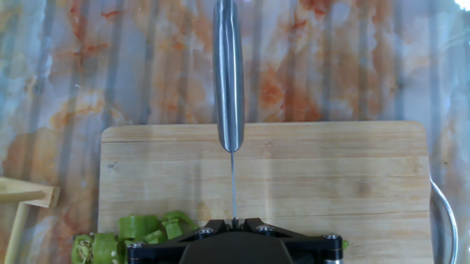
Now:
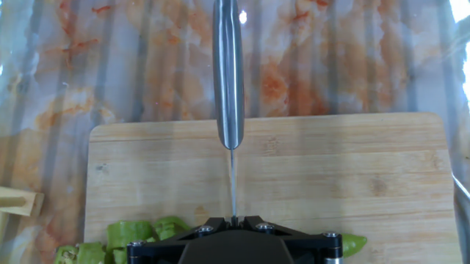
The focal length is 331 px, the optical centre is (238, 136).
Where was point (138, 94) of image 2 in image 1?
[145, 97]
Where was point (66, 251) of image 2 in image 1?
[82, 240]
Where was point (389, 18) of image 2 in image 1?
[383, 28]
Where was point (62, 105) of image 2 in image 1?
[74, 106]
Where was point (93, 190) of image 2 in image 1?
[106, 186]
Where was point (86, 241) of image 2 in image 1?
[99, 231]
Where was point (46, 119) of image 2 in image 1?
[60, 119]
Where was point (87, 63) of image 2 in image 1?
[98, 66]
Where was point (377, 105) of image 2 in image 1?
[367, 113]
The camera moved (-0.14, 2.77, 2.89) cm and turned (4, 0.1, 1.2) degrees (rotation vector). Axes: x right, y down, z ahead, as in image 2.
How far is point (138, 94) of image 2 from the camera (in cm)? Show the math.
In image 1: (145, 97)
Lens distortion: small
Corrected for the turn = (145, 97) rotated by (-4, -0.1, -1.2) degrees = (144, 122)
Shift in y = 122 - 94 = 28 px
Pixels from centre = 122 - 136 = -14 px
Depth = (focal length * move down - pixels from centre * move ahead) / shift = (331 * 2.77 - (-14) * 2.89) / 28 = (916.87 - (-40.46)) / 28 = 957.33 / 28 = 34.2 cm
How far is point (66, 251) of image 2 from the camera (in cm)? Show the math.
In image 1: (82, 240)
Lens distortion: small
Corrected for the turn = (82, 240) rotated by (-4, -0.1, -1.2) degrees = (80, 269)
Shift in y = 269 - 251 = 18 px
Pixels from centre = 269 - 136 = 133 px
Depth = (focal length * move down - pixels from centre * move ahead) / shift = (331 * 2.77 - 133 * 2.89) / 18 = (916.87 - 384.37) / 18 = 532.5 / 18 = 29.6 cm
